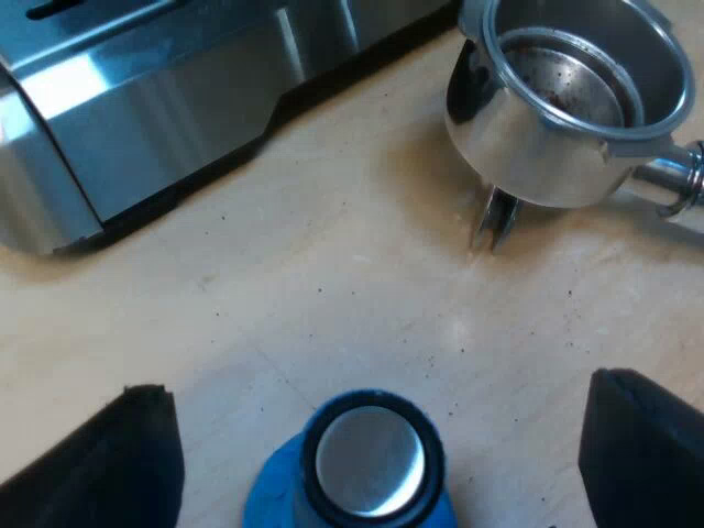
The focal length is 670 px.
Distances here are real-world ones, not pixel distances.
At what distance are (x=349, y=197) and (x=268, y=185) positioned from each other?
2.7 centimetres

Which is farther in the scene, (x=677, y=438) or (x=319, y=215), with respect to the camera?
(x=319, y=215)

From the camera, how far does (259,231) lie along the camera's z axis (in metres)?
0.21

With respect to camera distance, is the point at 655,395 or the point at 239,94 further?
the point at 239,94

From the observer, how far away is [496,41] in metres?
0.16

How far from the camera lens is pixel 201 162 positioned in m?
0.20

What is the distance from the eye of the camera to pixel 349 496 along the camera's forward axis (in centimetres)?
10.5

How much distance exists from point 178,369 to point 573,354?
0.377ft

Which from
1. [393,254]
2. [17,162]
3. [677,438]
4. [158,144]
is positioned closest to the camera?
[677,438]

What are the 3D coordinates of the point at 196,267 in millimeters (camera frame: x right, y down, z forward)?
(-50, -4, 203)

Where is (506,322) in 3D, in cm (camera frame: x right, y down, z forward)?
(4.4, 1.3, 20.4)

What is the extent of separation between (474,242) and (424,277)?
22mm

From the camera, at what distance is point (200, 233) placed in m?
0.21

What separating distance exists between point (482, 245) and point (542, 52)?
61mm

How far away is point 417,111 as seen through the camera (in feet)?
0.80

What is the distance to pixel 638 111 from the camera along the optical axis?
18.6cm

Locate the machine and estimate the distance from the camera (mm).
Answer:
[165, 99], 179 mm

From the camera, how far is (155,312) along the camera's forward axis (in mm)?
194
